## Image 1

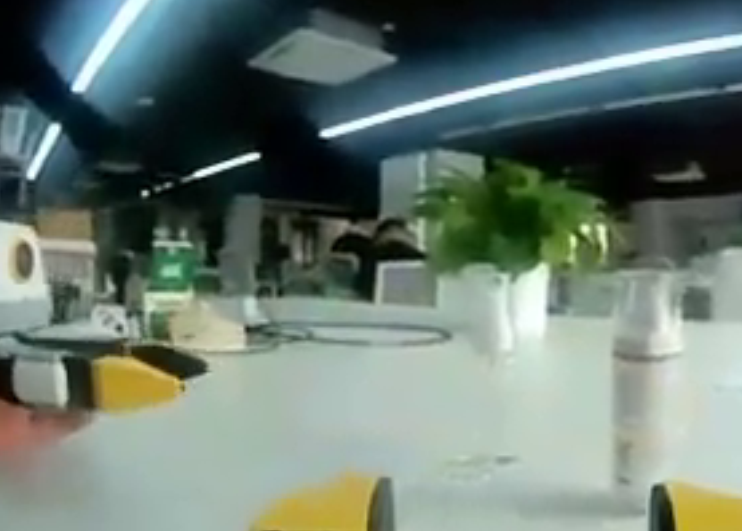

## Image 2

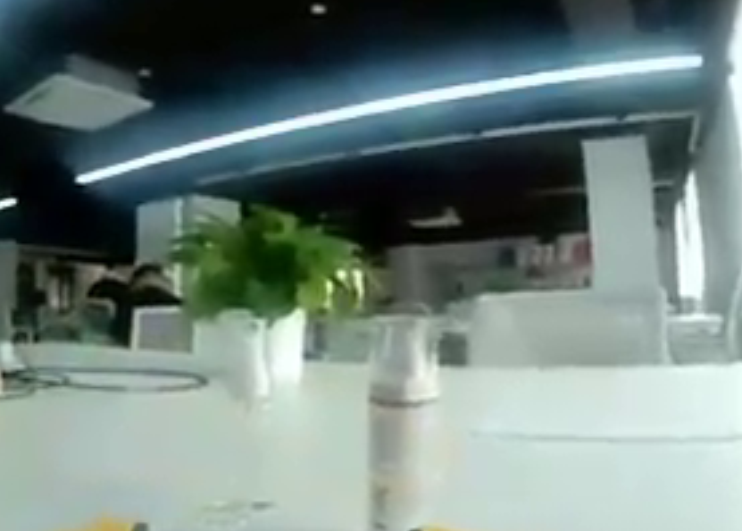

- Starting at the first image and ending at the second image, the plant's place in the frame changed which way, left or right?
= left
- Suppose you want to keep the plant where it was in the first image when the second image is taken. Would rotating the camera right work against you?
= yes
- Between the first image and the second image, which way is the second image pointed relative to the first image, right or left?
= right
